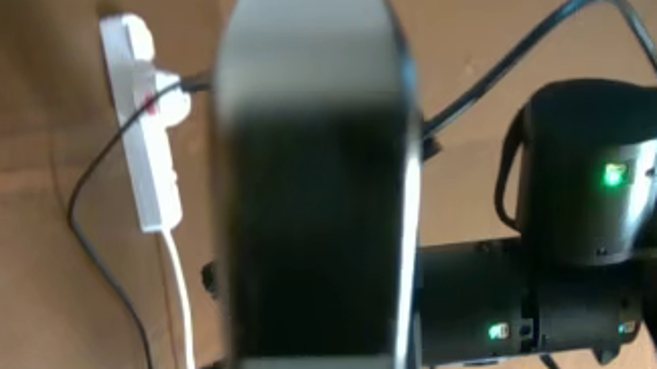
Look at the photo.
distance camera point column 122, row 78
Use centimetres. 63.4 centimetres
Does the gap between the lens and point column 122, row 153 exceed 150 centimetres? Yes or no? No
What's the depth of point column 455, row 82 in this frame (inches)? 38.8 inches
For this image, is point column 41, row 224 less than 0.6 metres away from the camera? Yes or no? Yes
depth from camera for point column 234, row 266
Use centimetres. 5.2 centimetres
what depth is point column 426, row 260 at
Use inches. 11.9 inches
